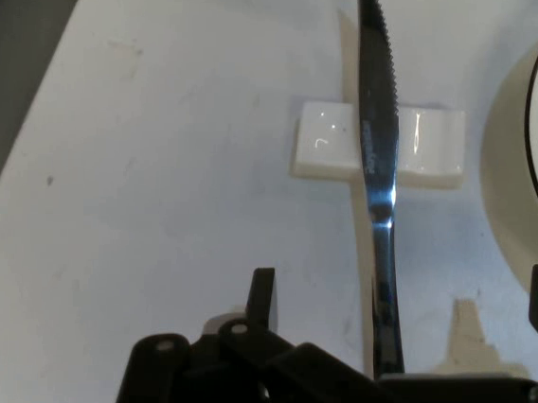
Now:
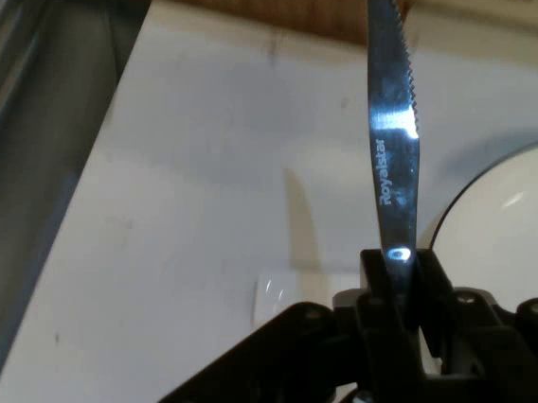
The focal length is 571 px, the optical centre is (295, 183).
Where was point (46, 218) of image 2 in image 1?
[37, 43]
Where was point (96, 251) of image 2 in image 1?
[98, 81]
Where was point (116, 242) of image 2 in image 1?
[122, 72]
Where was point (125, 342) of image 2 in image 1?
[136, 188]
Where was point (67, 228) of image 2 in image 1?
[63, 54]
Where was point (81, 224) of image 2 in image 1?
[80, 50]
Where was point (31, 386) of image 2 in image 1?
[21, 235]
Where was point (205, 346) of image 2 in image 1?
[233, 194]
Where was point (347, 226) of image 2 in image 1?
[412, 56]
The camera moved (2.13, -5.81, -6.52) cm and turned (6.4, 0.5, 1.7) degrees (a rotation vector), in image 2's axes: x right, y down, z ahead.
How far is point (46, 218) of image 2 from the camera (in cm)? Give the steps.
Match in image 1: (37, 43)
Lens distortion: small
With the camera's turn undone = (37, 43) rotated by (-6.4, -0.5, -1.7) degrees = (33, 116)
Parallax in y = 116 - 218 = -102 px
Pixels from centre = 116 - 183 = -67 px
Depth = (focal length * move down - pixels from centre * move ahead) / parallax = (571 * (-5.81) - (-67) * (-6.52)) / (-102) = (-3317.51 - 436.84) / (-102) = -3754.35 / (-102) = 36.8 cm
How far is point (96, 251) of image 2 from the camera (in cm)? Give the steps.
Match in image 1: (98, 81)
Lens distortion: small
With the camera's turn undone = (98, 81) rotated by (-6.4, -0.5, -1.7) degrees = (93, 151)
Parallax in y = 151 - 251 = -100 px
Pixels from centre = 151 - 183 = -32 px
Depth = (focal length * move down - pixels from centre * move ahead) / parallax = (571 * (-5.81) - (-32) * (-6.52)) / (-100) = (-3317.51 - 208.64) / (-100) = -3526.15 / (-100) = 35.3 cm
